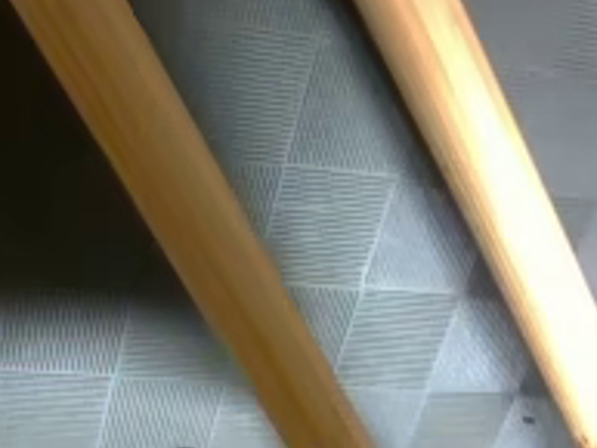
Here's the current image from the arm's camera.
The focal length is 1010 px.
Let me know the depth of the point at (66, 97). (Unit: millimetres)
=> about 89 mm
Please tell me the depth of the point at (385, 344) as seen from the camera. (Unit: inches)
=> about 4.4 in
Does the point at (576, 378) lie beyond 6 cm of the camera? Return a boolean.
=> true
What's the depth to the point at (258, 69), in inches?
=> about 3.7 in
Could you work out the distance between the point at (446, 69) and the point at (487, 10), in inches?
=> about 0.5 in
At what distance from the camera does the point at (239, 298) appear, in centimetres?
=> about 9.6 cm
